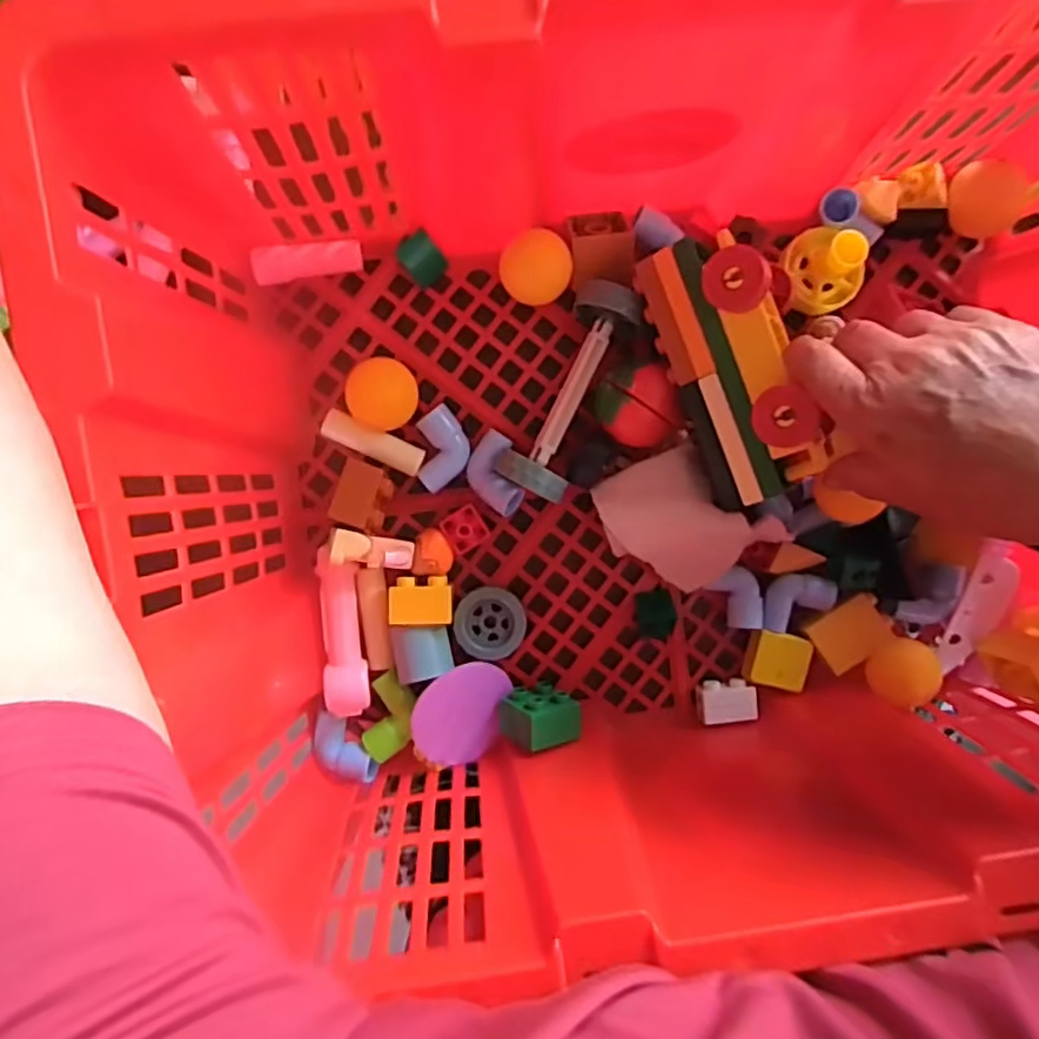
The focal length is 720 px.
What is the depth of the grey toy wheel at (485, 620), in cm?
38.8
